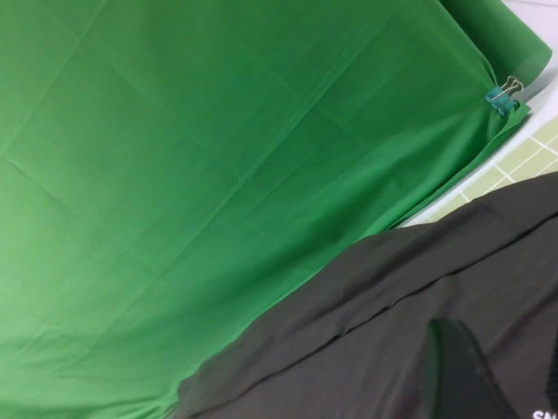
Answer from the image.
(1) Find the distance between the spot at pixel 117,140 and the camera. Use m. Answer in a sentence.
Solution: Along the camera's viewing axis, the spot at pixel 117,140 is 0.675 m out.
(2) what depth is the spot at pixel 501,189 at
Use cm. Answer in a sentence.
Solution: The distance from the camera to the spot at pixel 501,189 is 54.1 cm.
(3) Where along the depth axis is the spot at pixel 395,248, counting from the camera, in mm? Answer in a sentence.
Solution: The camera is separated from the spot at pixel 395,248 by 599 mm.
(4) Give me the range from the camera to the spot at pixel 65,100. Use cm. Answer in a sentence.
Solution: The estimated depth of the spot at pixel 65,100 from the camera is 65.8 cm.
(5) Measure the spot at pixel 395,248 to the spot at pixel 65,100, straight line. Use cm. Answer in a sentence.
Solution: The actual distance between the spot at pixel 395,248 and the spot at pixel 65,100 is close to 43.0 cm.
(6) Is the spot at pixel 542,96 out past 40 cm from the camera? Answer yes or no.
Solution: yes
